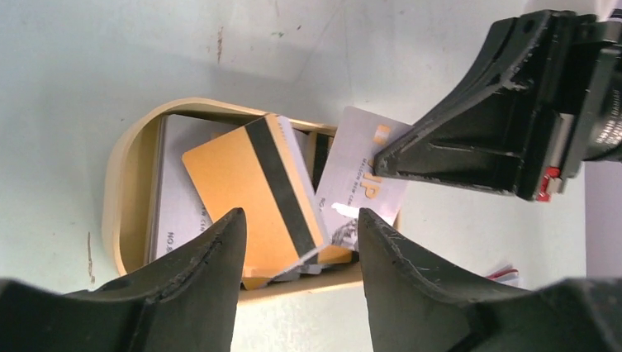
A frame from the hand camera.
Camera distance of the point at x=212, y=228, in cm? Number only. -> 11.7
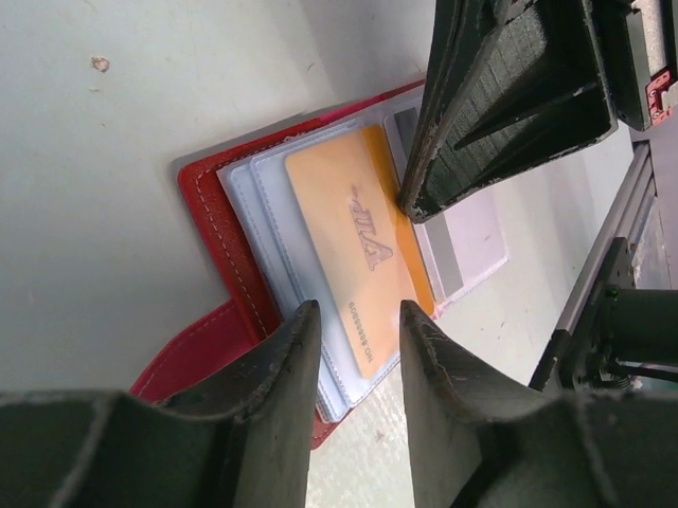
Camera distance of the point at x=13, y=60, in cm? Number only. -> 10.7
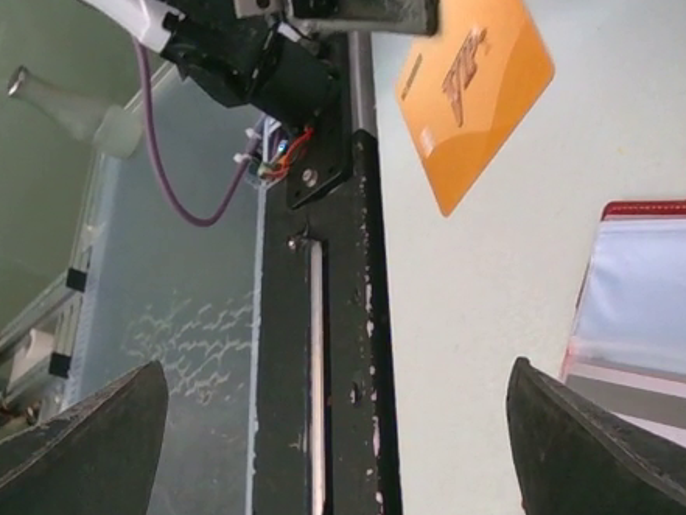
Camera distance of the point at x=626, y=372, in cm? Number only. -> 29.8
